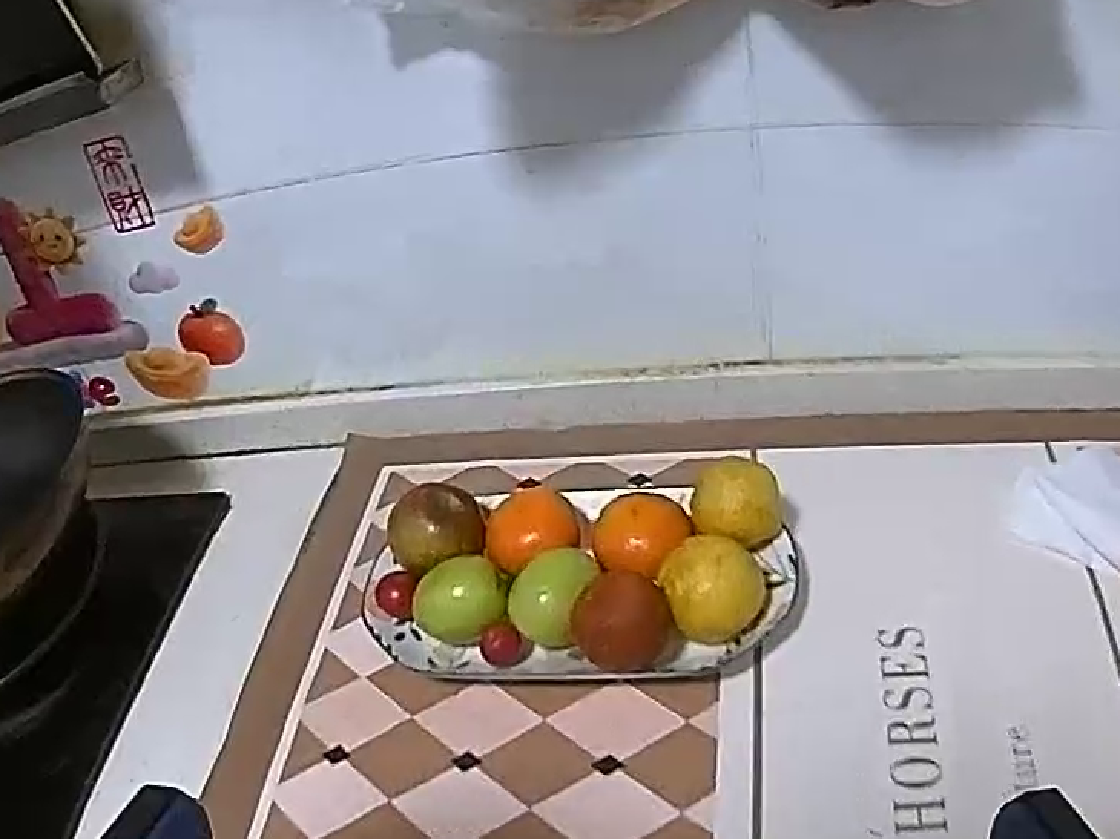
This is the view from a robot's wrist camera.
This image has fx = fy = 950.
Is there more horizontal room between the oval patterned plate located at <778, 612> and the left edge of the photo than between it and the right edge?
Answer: yes
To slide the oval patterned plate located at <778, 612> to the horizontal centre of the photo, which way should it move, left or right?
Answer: left
